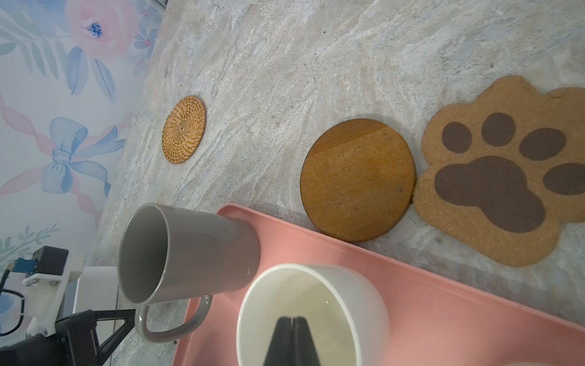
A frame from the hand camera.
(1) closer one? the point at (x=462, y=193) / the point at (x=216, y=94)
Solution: The point at (x=462, y=193)
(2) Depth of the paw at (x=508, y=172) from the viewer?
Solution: 19.0 cm
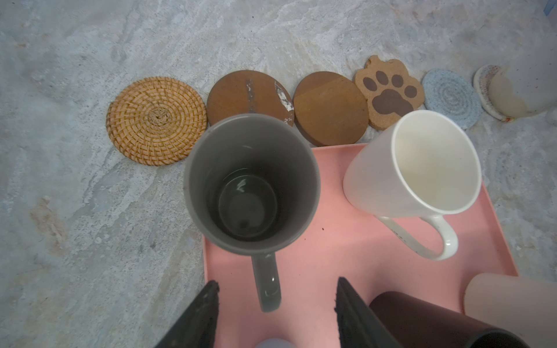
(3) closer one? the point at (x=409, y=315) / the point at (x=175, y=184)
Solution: The point at (x=409, y=315)
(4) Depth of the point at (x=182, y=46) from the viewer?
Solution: 26.3 cm
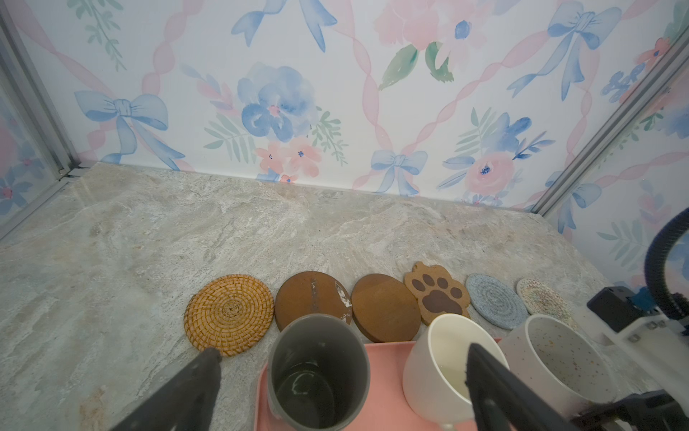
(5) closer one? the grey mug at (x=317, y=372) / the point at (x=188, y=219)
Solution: The grey mug at (x=317, y=372)
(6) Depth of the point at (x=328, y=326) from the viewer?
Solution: 22.1 cm
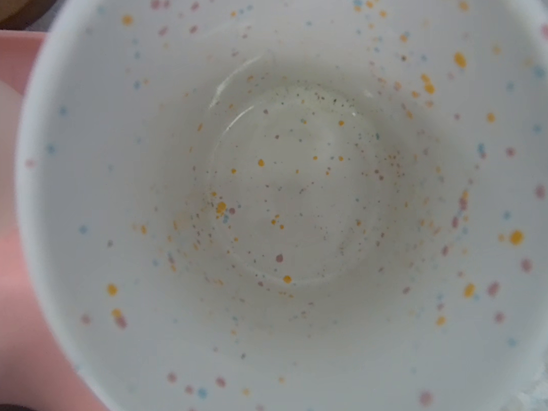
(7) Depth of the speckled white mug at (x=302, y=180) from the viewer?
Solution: 13.7 cm
